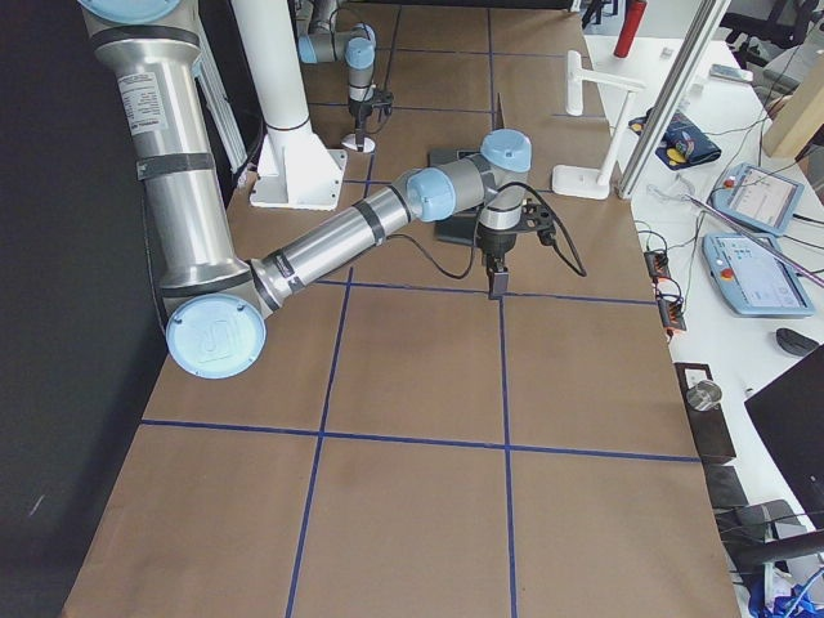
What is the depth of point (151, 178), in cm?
57.4
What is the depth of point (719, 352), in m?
1.261
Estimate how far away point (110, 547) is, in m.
0.901
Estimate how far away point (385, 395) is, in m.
1.076
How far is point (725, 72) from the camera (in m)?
2.045
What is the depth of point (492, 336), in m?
1.162
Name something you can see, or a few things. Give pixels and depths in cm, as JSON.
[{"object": "white desk lamp", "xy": [564, 179], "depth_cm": 145.8}, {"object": "black desk mouse", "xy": [793, 341], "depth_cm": 124.7}, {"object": "black box on desk", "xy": [703, 395], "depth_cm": 108.2}, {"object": "aluminium frame post", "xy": [707, 22], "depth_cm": 101.6}, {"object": "navy space pattern pouch", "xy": [681, 143], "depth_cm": 172.3}, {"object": "metal cup", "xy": [704, 394], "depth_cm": 108.7}]
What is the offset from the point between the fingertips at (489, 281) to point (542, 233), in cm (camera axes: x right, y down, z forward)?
6.9, -7.7, -13.7
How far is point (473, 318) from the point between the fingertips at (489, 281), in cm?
24.3
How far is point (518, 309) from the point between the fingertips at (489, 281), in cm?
27.3
